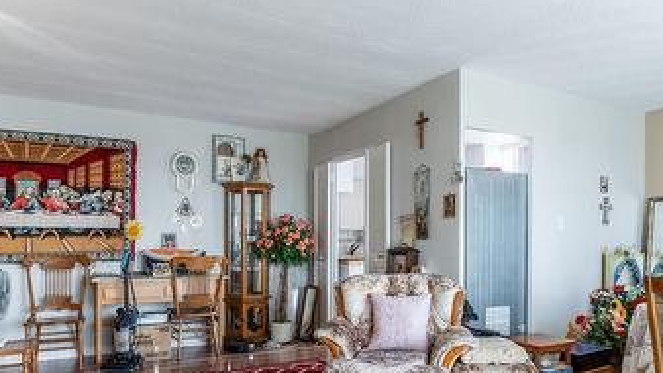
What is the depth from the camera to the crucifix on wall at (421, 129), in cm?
434.4
